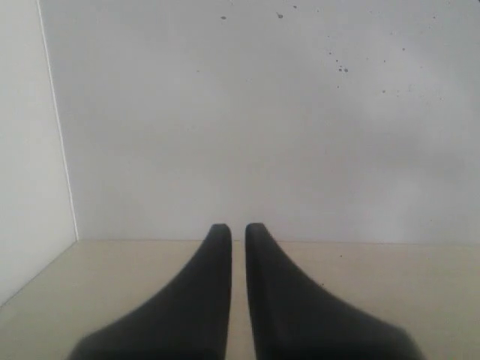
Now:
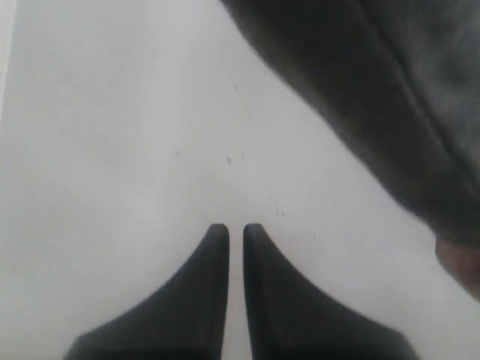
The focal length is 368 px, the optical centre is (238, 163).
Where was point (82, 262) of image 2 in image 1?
[159, 142]
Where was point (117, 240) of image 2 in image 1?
[187, 117]
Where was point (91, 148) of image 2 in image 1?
[146, 22]
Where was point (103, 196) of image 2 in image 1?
[166, 73]
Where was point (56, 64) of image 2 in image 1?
out of view
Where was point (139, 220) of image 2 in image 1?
[205, 95]
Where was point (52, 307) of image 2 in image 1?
[139, 186]
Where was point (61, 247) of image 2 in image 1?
[137, 128]
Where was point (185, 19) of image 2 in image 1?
out of view
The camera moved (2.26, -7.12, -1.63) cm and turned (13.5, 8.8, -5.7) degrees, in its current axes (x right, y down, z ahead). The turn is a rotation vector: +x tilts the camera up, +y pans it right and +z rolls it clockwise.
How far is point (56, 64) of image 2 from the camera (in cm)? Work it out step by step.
Same point in image 1: out of view, so can't triangulate
Depth by eye: about 55.5 cm
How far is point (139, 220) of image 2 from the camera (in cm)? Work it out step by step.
Same point in image 1: (205, 95)
Lens distortion: small
With the camera's turn undone = (205, 95) rotated by (-13.5, -8.8, 5.7) degrees = (150, 176)
Shift in y = 176 - 220 = -44 px
Pixels from centre = 176 - 163 = 13 px
Depth = (focal length * move down - pixels from centre * move ahead) / shift = (368 * (-7.12) - 13 * (-1.63)) / (-44) = (-2620.16 - (-21.19)) / (-44) = -2598.97 / (-44) = 59.1 cm
